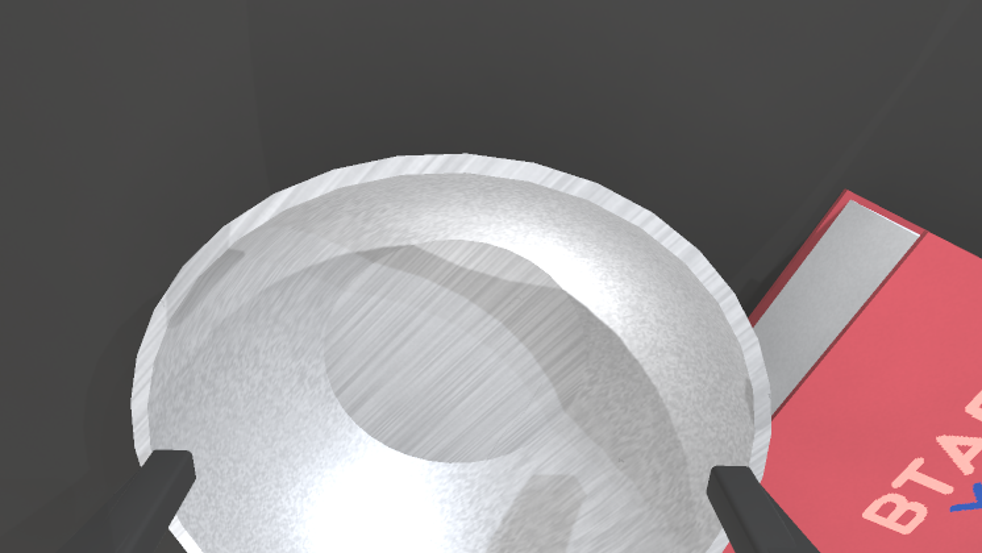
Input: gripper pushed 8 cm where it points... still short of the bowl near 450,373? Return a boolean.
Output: False
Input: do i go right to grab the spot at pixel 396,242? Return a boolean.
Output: False
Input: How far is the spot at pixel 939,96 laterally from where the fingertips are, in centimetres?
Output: Right 10.0 cm.
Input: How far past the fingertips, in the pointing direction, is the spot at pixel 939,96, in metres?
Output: Around 0.041 m.
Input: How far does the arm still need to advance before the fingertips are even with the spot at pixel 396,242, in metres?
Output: Around 0.037 m.
